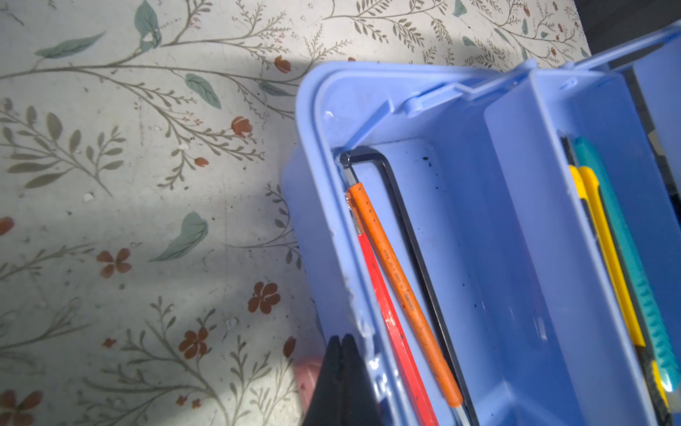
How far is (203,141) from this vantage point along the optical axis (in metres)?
0.133

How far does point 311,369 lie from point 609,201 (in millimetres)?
203

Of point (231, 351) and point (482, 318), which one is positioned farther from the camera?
point (482, 318)

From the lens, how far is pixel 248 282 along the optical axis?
13.0 centimetres

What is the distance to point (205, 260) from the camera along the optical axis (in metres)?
0.123

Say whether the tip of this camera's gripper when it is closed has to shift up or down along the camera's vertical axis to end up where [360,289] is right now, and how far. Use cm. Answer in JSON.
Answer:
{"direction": "up", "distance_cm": 2.6}

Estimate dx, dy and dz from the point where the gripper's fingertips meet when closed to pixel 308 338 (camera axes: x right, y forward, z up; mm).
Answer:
(-18, 45, -17)

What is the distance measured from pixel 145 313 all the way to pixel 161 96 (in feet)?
0.338

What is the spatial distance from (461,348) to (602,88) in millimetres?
199

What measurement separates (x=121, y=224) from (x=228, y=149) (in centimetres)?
6.1

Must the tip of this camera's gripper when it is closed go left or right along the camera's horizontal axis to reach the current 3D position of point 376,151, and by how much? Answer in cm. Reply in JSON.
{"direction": "right", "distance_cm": 2.7}

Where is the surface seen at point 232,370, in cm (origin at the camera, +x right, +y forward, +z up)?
(-5.5, 12.1, -7.4)

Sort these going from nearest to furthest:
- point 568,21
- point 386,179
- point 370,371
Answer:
point 370,371
point 386,179
point 568,21

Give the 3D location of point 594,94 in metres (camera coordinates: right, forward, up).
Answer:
(0.179, 0.170, 0.078)

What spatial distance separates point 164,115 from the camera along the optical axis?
0.127m

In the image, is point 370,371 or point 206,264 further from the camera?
point 206,264

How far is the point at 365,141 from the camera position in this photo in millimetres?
169

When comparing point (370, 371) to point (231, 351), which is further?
point (231, 351)

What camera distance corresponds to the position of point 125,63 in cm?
12.3

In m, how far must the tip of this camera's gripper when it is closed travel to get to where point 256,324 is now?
0.057

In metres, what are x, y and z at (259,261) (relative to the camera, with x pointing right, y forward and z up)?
(-0.046, 0.135, -0.026)

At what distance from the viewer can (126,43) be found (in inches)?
4.90

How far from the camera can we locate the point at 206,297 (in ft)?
0.397

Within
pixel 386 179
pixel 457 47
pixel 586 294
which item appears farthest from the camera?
pixel 457 47

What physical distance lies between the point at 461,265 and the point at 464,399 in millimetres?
88

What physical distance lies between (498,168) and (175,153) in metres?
0.199

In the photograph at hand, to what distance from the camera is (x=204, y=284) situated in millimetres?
122
